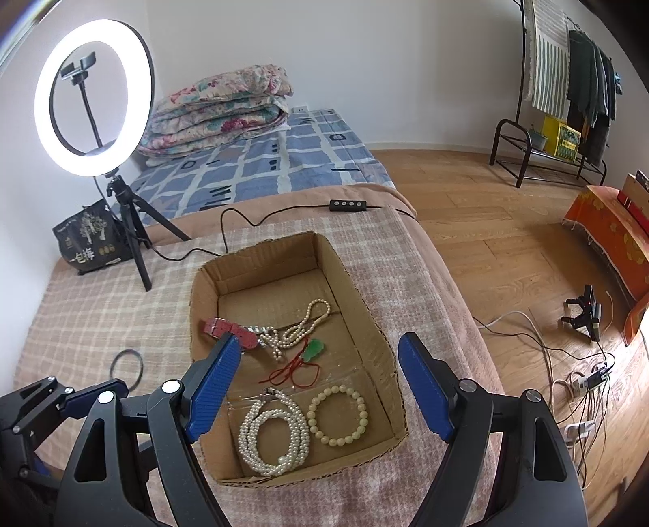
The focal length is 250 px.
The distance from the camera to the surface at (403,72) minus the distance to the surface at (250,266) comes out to 78.2 centimetres.
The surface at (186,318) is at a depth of 31.6 centimetres.
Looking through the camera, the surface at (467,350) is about 25.2 centimetres away.
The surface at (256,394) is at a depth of 23.6 centimetres.
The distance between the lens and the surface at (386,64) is 106.7 centimetres.
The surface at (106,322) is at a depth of 31.5 centimetres.
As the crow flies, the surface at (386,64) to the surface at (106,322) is 169.5 centimetres.
